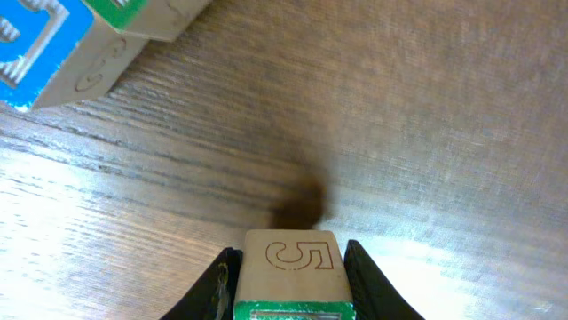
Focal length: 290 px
In end-effector coordinates, the vertical delta from the gripper's pointing axis to the blue block is 5.8 cm up.
For the fingers to line up with the blue block, the hand should shift 5.7 cm left.
